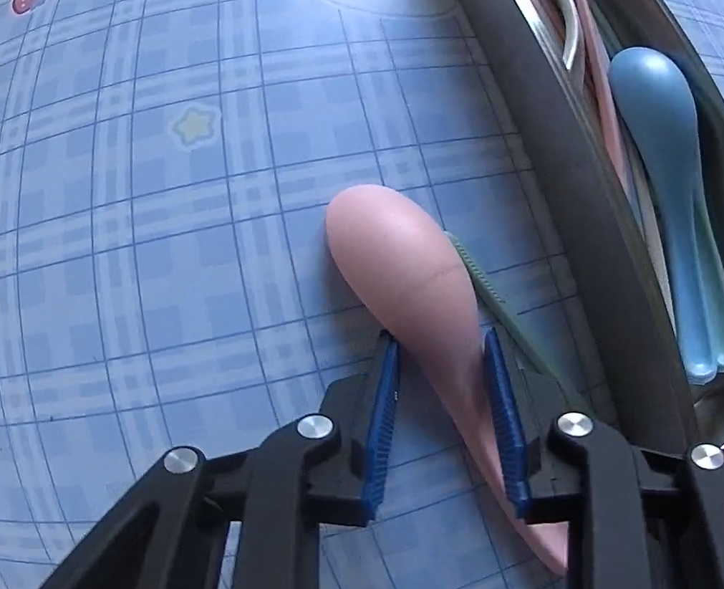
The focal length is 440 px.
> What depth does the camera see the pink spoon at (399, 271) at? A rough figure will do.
approximately 116 millimetres
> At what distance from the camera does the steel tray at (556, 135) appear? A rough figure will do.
approximately 131 millimetres
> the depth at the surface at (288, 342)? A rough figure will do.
approximately 132 millimetres
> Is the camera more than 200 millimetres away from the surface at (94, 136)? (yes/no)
no
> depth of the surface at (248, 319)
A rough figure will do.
approximately 132 millimetres
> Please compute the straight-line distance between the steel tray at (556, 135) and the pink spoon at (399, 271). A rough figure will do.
approximately 73 millimetres
